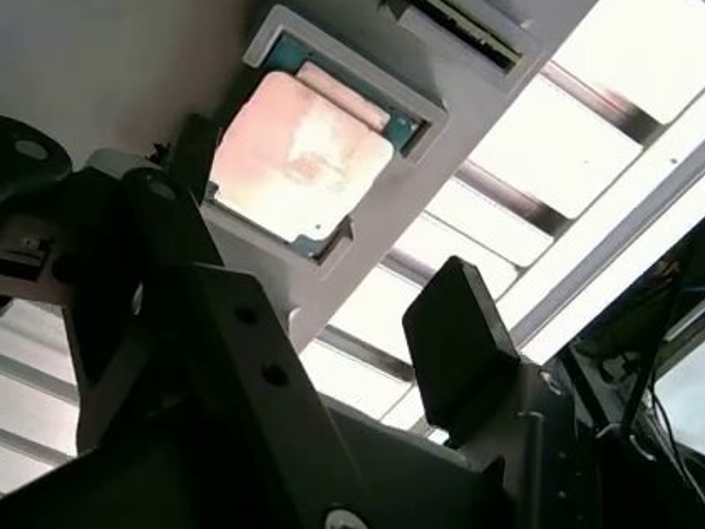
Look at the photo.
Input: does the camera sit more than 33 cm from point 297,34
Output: no
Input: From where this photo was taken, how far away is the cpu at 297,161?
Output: around 18.6 cm
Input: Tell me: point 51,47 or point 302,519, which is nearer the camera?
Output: point 302,519
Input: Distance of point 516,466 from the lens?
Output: around 9.3 cm
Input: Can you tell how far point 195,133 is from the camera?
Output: around 13.4 cm
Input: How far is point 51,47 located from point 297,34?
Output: around 7.0 cm
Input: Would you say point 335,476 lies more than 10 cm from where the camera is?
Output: no
